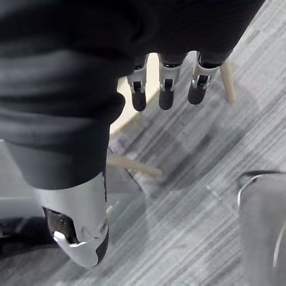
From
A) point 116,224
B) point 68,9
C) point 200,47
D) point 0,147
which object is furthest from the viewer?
point 116,224

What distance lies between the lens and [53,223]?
2.44 inches

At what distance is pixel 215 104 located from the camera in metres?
0.62

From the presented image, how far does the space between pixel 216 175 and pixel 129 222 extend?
374 mm

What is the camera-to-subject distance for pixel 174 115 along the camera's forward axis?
26.97 inches

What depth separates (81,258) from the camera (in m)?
0.07

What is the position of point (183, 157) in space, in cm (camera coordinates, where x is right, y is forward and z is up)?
(14.2, 63.4, -5.2)

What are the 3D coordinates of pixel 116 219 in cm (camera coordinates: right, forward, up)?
(-9.6, 62.7, -26.7)

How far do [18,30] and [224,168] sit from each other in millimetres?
604

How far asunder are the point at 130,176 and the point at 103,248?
62.3 cm

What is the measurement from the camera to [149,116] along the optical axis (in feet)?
2.44

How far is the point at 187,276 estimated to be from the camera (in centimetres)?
55.0

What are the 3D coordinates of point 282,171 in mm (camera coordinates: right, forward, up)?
(384, 487, -78)

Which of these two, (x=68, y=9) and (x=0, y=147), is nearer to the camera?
(x=68, y=9)

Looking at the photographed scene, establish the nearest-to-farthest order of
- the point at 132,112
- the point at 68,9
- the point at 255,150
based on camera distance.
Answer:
the point at 68,9
the point at 132,112
the point at 255,150

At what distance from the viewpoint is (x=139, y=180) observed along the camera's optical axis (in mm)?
702

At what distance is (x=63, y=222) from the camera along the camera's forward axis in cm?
6.1

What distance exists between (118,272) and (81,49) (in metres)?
0.81

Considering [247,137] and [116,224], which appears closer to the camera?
[247,137]

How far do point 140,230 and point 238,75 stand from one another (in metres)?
0.64

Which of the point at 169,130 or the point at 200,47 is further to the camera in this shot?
the point at 169,130

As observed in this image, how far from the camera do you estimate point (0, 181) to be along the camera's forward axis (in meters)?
0.32

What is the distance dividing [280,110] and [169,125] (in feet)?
1.14
